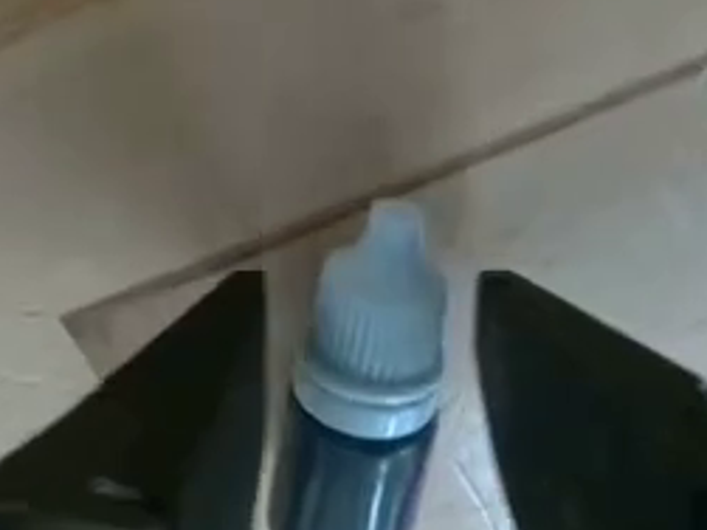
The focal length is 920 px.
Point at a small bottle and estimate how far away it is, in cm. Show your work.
Location: (367, 390)
Edge pixels: (295, 378), (436, 404)
Size in the image = sqrt((436 - 295)**2 + (404 - 378)**2) = 143 px
Actual size ~ 1.6 cm
Distance from the camera = focal length * actual size / size in the image = 920 * 1.6 / 143 = 10.3 cm
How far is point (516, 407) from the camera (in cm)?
9.9
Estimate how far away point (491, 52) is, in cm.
10.3
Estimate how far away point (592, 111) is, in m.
0.11
